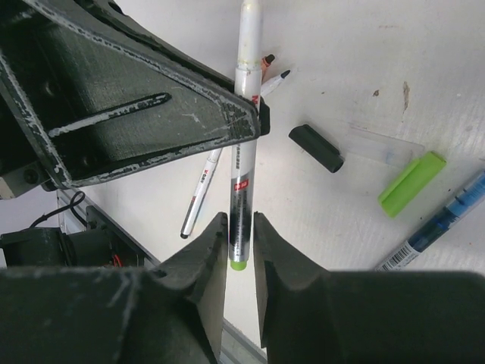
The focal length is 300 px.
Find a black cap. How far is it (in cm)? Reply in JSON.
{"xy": [304, 136], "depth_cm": 20.0}
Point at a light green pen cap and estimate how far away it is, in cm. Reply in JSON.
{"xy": [423, 168], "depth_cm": 15.3}
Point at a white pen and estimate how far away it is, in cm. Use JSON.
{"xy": [273, 83], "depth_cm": 21.5}
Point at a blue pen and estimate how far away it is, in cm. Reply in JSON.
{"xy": [470, 196], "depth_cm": 14.3}
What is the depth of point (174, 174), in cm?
33.1
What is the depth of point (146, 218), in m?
0.391
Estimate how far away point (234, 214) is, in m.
0.134
